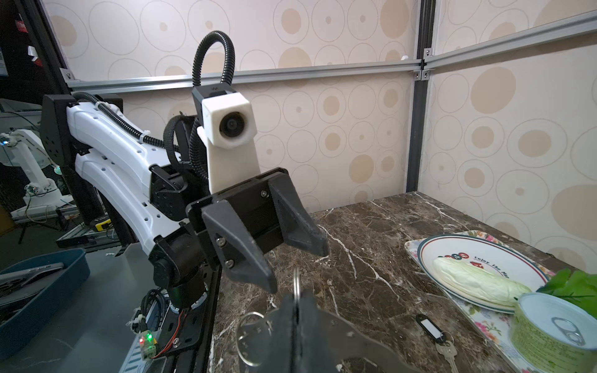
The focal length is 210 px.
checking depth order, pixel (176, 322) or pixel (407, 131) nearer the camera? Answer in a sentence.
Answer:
That's pixel (176, 322).
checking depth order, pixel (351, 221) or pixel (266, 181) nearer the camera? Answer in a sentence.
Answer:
That's pixel (266, 181).
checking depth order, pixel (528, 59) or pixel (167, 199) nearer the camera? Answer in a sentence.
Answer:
That's pixel (167, 199).
